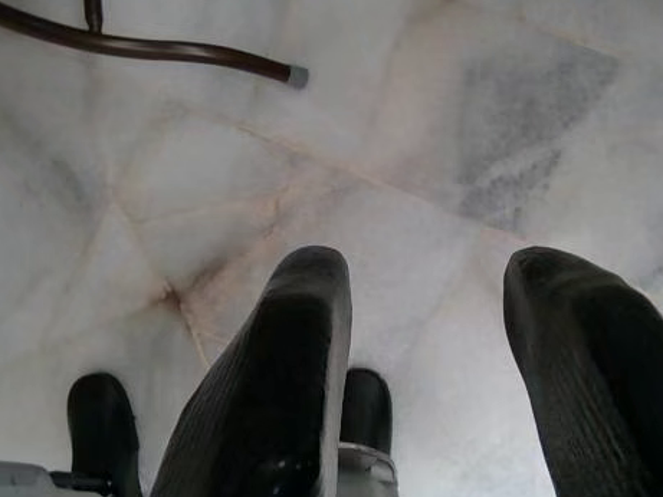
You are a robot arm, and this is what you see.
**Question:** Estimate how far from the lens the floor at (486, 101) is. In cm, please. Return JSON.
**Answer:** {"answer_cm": 68.2}

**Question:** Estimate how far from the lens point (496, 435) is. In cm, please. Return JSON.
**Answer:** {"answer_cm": 63.8}

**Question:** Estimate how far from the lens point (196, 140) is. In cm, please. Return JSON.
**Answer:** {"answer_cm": 71.2}

